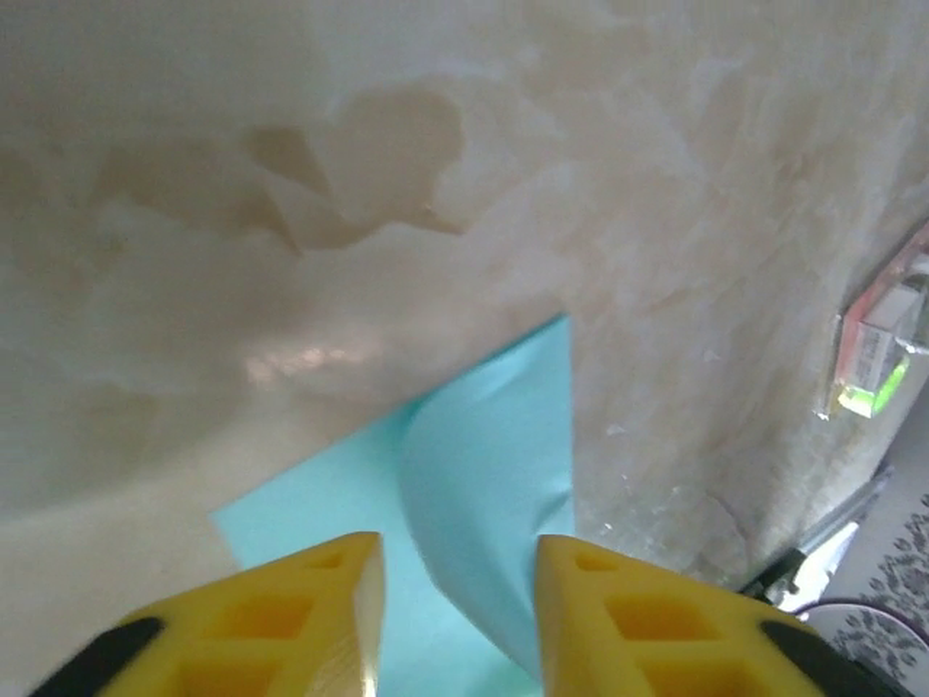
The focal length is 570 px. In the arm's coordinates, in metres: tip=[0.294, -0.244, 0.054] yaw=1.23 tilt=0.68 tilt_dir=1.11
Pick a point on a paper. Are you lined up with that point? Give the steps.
Paper: at (486, 463)
Going straight down, the gripper lands at: (341, 440)
Error right in the image ≈ 0.040 m
Error up in the image ≈ -0.027 m
Image right, in the arm's axes = (cos(yaw), sin(yaw)) = (cos(1.23), sin(1.23)) = (0.334, 0.942)
Image up, in the arm's axes = (-sin(yaw), cos(yaw)) = (-0.942, 0.334)
Move = error right · image right + error up · image up = 0.040 · (0.334, 0.942) + (-0.027) · (-0.942, 0.334) = (0.039, 0.029) m
Goal = tip + move = (0.294, -0.244) + (0.039, 0.029) = (0.333, -0.215) m
Length of the move = √(0.039² + 0.029²) = 0.049 m
Lined up (within 0.02 m)? 0.049 ≥ 0.02, so no
